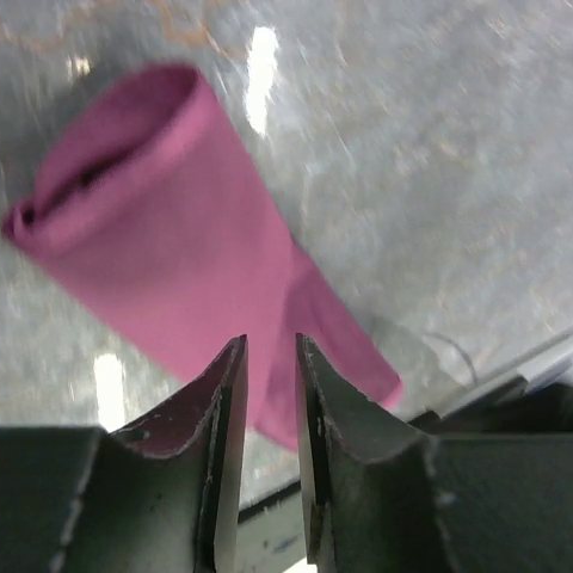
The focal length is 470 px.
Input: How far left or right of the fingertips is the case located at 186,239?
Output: left 3.3 cm
